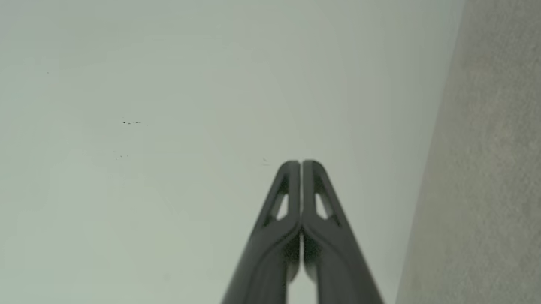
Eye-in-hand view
Out of pixel (389, 6) and pixel (491, 82), which one is the farther away?
(A) pixel (389, 6)
(B) pixel (491, 82)
A

Camera-to-pixel (444, 299) range?
(A) 0.332 metres
(B) 0.672 metres
A

How far is pixel (237, 227) from where the picture was taken?
(A) 0.820 metres
(B) 0.267 metres
(C) 0.468 metres
(D) 1.437 metres
A

I want the one farther from the camera, pixel (339, 2) or pixel (126, 191).
(A) pixel (126, 191)
(B) pixel (339, 2)
A

how far is pixel (491, 82) from pixel (444, 299) in real life
(A) 0.747 metres
(B) 0.208 metres
(C) 0.487 metres
(D) 0.318 metres
B

